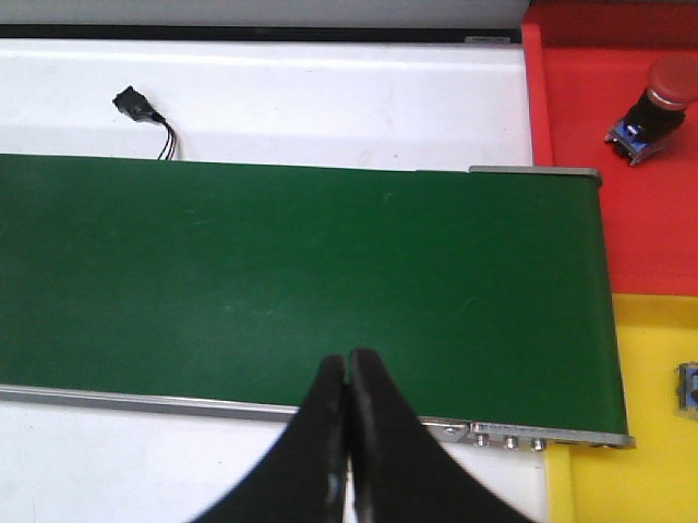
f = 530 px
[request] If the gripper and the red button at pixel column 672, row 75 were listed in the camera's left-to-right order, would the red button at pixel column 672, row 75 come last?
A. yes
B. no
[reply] A. yes
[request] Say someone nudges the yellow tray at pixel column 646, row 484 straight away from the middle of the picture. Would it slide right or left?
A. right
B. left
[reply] A. right
